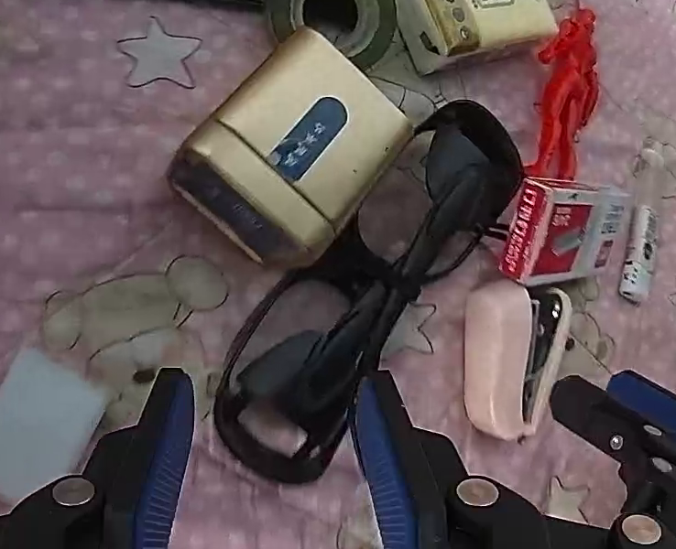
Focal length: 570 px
(1) Where along the depth axis is pixel [20, 140], counting from the camera?
A. 69.5 centimetres
B. 25.4 centimetres
C. 42.0 centimetres
D. 15.3 centimetres
Solution: D. 15.3 centimetres
(2) Where along the depth axis is pixel [457, 155], counting from the camera?
A. 34.6 centimetres
B. 63.2 centimetres
C. 19.0 centimetres
D. 10.4 centimetres
Solution: C. 19.0 centimetres
(3) Where along the depth axis is pixel [314, 197], counting from the camera?
A. 21.1 centimetres
B. 14.5 centimetres
Solution: B. 14.5 centimetres
